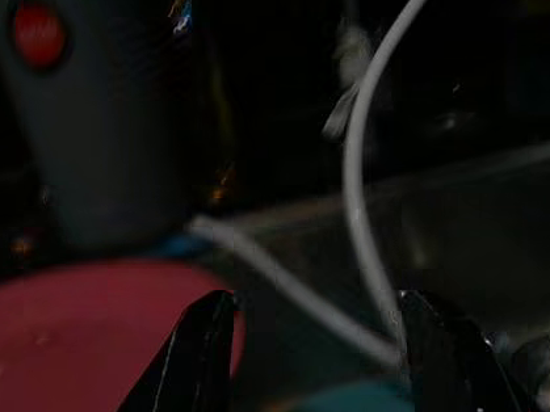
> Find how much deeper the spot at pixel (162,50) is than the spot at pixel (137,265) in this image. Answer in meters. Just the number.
0.107
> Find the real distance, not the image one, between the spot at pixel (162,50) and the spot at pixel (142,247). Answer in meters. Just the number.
0.155
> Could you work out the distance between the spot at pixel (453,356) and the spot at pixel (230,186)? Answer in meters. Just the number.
0.425
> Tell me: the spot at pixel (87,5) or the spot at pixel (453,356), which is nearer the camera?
spot at pixel (453,356)
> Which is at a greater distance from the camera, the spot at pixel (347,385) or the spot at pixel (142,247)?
spot at pixel (347,385)
